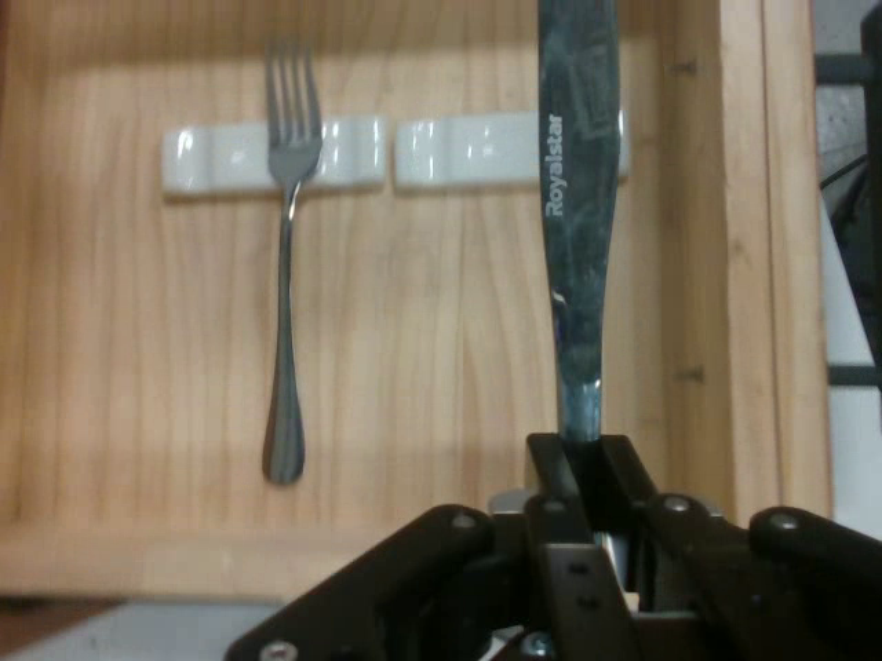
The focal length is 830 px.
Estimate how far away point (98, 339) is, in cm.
42.9
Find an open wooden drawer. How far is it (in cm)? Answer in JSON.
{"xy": [718, 276], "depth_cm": 32.9}
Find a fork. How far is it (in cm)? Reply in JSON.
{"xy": [284, 427], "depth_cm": 41.3}
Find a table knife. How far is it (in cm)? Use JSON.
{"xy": [576, 207], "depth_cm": 17.7}
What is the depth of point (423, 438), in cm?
40.3
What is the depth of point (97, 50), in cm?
44.7
